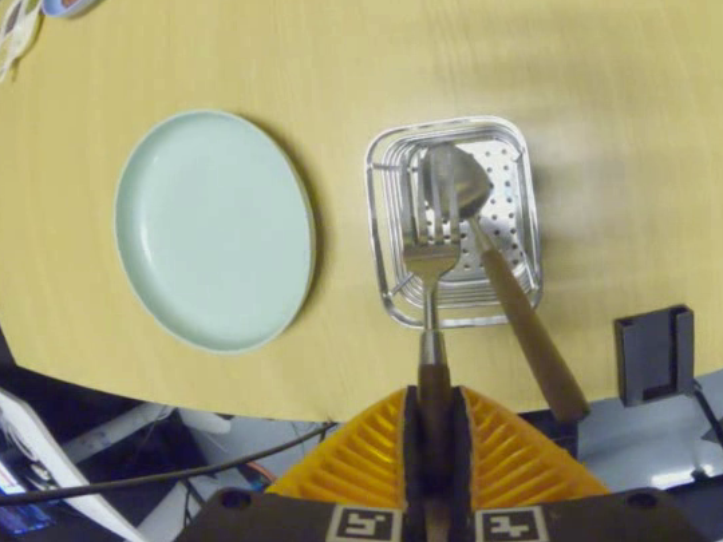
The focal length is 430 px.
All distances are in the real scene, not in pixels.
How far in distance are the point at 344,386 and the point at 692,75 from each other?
1.222ft

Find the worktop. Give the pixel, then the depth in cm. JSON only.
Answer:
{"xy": [593, 23], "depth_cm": 21.6}

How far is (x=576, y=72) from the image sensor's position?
0.758ft

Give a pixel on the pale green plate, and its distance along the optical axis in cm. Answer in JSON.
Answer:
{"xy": [214, 229], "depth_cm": 33.5}

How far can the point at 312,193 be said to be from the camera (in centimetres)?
30.6

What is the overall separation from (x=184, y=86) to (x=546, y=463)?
0.390m

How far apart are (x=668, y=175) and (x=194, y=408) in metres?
0.470

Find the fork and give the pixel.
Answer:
(431, 257)

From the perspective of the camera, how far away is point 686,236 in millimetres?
229

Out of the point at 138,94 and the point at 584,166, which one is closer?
the point at 584,166

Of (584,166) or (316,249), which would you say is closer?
(584,166)

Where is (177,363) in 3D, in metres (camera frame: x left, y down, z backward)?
(0.181, 0.108, -0.384)

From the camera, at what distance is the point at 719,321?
0.228m

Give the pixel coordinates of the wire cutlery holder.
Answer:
(384, 204)

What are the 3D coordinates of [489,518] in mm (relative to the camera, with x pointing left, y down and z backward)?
(-21, 58, -69)

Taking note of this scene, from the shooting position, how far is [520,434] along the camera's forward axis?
0.110 m

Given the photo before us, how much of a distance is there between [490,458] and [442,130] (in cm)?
23.3

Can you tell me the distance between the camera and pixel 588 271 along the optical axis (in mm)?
254

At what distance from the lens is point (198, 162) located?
325mm

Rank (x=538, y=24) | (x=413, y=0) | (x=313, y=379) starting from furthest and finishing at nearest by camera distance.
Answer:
(x=313, y=379)
(x=413, y=0)
(x=538, y=24)

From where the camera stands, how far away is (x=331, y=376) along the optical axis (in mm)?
331

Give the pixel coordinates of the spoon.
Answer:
[462, 184]
